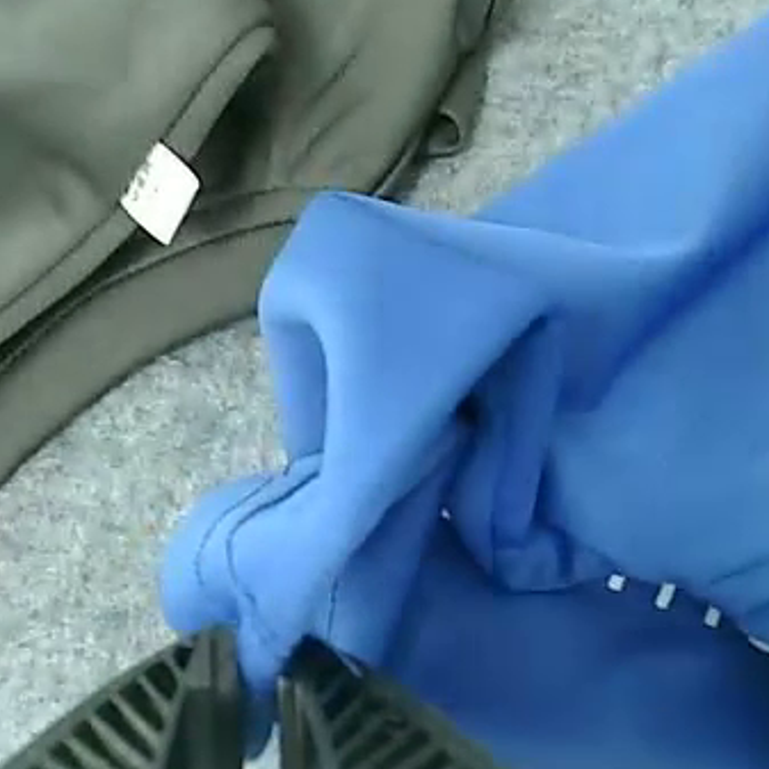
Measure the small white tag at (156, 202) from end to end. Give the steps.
Real size ≈ 1.4 cm
Opposite edges: (142, 226), (182, 160)
Apparent size = √((182 - 142)² + (226 - 160)²) = 77 px
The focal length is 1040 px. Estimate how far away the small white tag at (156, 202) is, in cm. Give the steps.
Depth = focal length × real size / apparent size = 1040 × 1.4 / 77 = 18.9 cm
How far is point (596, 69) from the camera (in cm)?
20.8
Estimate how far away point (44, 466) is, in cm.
19.5
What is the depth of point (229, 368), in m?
0.195
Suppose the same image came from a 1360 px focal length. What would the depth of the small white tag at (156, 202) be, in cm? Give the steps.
Depth = focal length × real size / apparent size = 1360 × 1.4 / 77 = 24.7 cm
